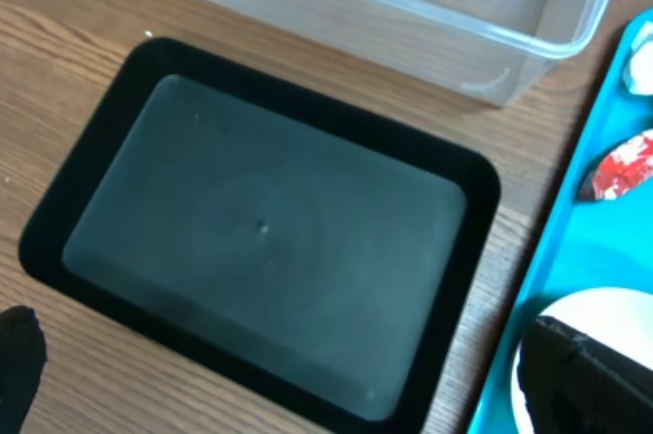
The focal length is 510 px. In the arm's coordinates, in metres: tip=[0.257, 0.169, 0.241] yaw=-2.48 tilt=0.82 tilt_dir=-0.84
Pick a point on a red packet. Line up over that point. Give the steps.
Red packet: at (641, 157)
Going straight down, the gripper lands at: (307, 342)
Error right in the picture ≈ 0.223 m
Error up in the picture ≈ 0.115 m
Picture right, in the arm's axes = (cos(yaw), sin(yaw)) = (cos(-2.48), sin(-2.48)) = (-0.789, -0.614)
Picture up, in the arm's axes = (-sin(yaw), cos(yaw)) = (0.614, -0.789)
Move = error right × picture right + error up × picture up = 0.223 × (-0.789, -0.614) + 0.115 × (0.614, -0.789) = (-0.105, -0.228) m
New position = tip + move = (0.257, 0.169) + (-0.105, -0.228) = (0.152, -0.059) m
Length of the move = √((-0.105)² + (-0.228)²) = 0.251 m
Already lined up (within 0.02 m)? 0.251 ≥ 0.02, so no
